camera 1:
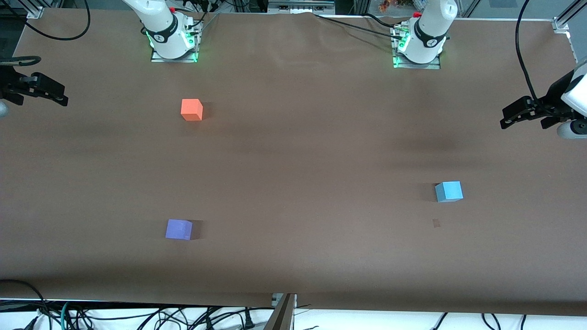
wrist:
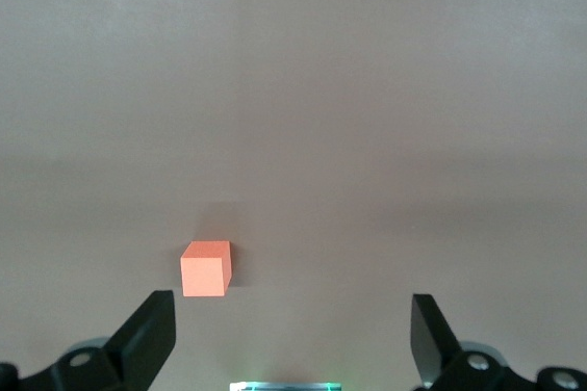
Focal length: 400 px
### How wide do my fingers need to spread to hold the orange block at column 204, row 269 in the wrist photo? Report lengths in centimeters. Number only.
7.4

